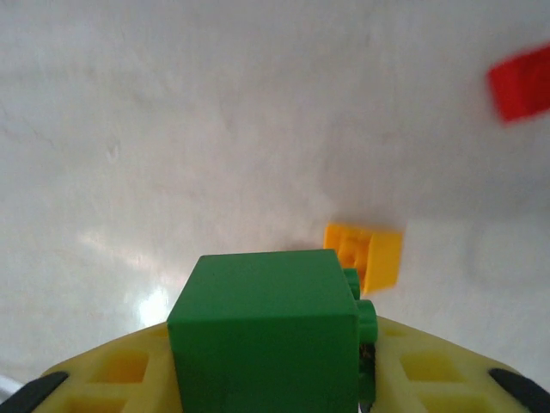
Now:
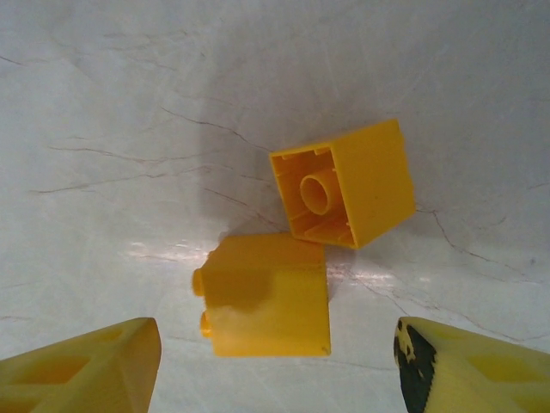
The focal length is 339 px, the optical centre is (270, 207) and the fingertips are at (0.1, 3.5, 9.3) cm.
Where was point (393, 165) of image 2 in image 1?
[395, 256]
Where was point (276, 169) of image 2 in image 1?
[327, 235]
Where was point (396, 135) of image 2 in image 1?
[399, 242]
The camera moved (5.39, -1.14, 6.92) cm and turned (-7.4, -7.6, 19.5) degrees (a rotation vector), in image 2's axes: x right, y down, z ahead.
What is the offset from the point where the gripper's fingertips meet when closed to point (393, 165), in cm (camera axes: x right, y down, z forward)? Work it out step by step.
Match in image 1: (395, 256)
Lens distortion: small
With the camera's turn undone = (395, 256) rotated by (7.4, 7.6, -19.5) degrees = (450, 159)
Parallax in x = 450 - 393 = 57 px
Pixels from centre = 450 - 270 = 180 px
Depth = (focal length * move right - pixels from centre * move ahead) / parallax = (339 * 5.39 - 180 * 6.92) / 57 = (1827.21 - 1245.6) / 57 = 581.61 / 57 = 10.2 cm
Right of the camera = (x - centre x) * depth / focal length = (393 - 270) * 10.2 / 339 = 3.7 cm
Down from the camera = (y - centre y) * depth / focal length = (165 - 207) * 10.2 / 339 = -1.3 cm
Offset = (right, down, depth) - fingertips = (3.7, -1.3, 10.2) - (0.1, 3.5, 9.3) = (3.6, -4.8, 0.9) cm
Would the fingertips close on that exact spot? no
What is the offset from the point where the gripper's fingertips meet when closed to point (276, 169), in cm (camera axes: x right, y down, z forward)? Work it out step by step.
Match in image 1: (327, 235)
Lens distortion: small
With the camera's turn undone = (327, 235) rotated by (7.4, 7.6, -19.5) degrees = (373, 163)
Parallax in x = 373 - 276 = 97 px
Pixels from centre = 373 - 270 = 103 px
Depth = (focal length * move right - pixels from centre * move ahead) / parallax = (339 * 5.39 - 103 * 6.92) / 97 = (1827.21 - 712.76) / 97 = 1114.45 / 97 = 11.5 cm
Right of the camera = (x - centre x) * depth / focal length = (276 - 270) * 11.5 / 339 = 0.2 cm
Down from the camera = (y - centre y) * depth / focal length = (169 - 207) * 11.5 / 339 = -1.3 cm
Offset = (right, down, depth) - fingertips = (0.2, -1.3, 11.5) - (0.1, 3.5, 9.3) = (0.1, -4.8, 2.2) cm
Would the fingertips close on that exact spot? no
